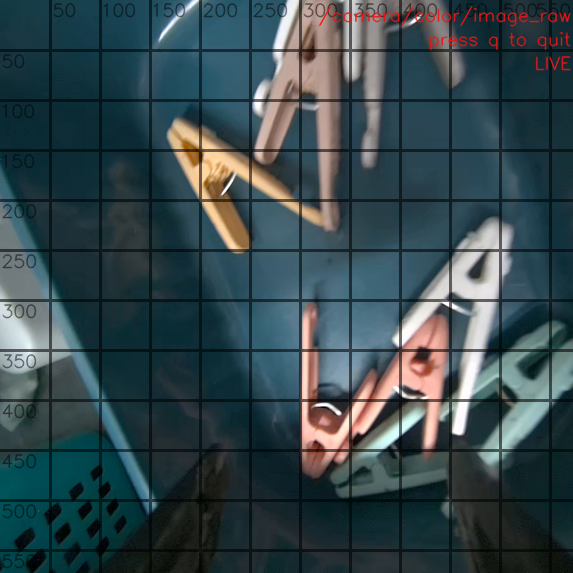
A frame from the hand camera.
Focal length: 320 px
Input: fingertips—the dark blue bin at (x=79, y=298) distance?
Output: Around 9.6 cm
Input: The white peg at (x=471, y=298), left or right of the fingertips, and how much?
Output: Right: 5.0 cm
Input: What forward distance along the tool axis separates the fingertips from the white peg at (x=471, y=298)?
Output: Around 3.9 cm
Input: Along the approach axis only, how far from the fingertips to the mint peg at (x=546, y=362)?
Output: Around 3.1 cm
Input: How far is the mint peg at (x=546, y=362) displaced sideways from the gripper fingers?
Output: Right: 7.8 cm
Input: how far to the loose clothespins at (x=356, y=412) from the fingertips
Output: Around 4.7 cm
